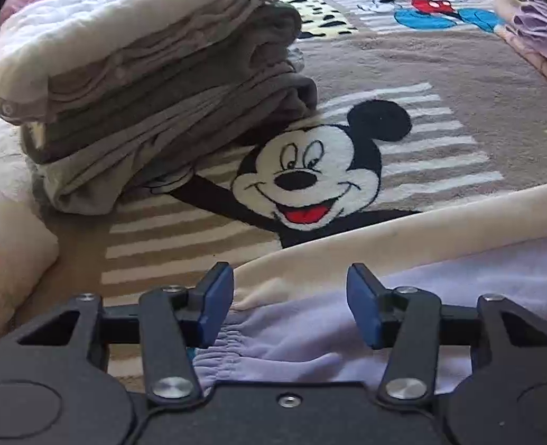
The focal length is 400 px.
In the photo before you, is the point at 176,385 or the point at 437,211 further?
the point at 437,211

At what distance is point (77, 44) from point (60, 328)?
0.203m

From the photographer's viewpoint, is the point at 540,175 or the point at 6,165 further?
the point at 6,165

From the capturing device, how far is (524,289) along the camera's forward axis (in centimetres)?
18.7

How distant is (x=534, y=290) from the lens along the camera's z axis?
0.604 ft

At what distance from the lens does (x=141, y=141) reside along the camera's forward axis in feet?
0.910

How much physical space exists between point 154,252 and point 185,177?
7.7 centimetres

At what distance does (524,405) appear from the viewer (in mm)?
50

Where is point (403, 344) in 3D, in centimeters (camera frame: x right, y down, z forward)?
(2.6, 2.5, 7.4)

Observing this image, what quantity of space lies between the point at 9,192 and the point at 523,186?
46.1 cm

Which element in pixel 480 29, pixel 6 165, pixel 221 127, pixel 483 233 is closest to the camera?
pixel 483 233

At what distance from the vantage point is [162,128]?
11.17 inches

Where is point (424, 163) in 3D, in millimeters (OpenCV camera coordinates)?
(112, -42, 276)

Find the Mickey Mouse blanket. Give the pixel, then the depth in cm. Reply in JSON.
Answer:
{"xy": [474, 136], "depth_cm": 29.2}

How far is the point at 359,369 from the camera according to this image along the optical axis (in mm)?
162

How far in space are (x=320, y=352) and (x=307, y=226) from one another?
0.316ft

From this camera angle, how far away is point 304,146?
0.313 m

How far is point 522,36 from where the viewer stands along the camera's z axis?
358 mm

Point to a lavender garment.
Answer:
(528, 301)
